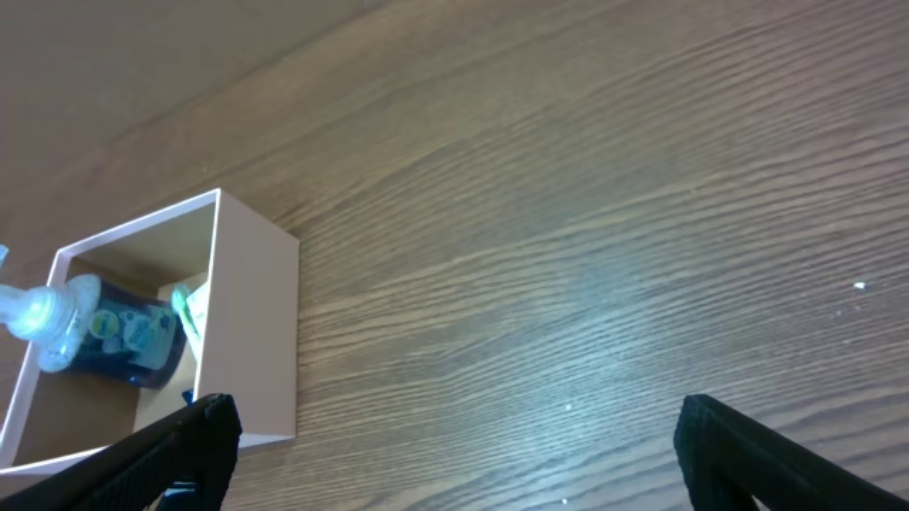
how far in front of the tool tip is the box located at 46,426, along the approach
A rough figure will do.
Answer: 20 cm
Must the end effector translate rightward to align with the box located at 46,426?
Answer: no
